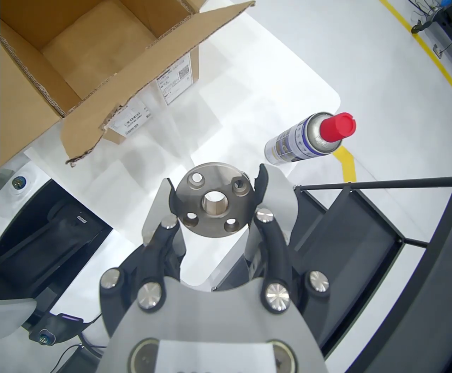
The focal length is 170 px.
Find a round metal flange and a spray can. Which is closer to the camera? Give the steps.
Round metal flange: pixel (200, 205), depth: about 11.5 cm
Spray can: pixel (319, 134), depth: about 23.0 cm
Comparison: 11.5 < 23.0
Closer to the camera: round metal flange
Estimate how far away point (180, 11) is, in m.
0.228
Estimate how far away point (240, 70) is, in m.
0.393
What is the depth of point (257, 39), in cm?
40.2
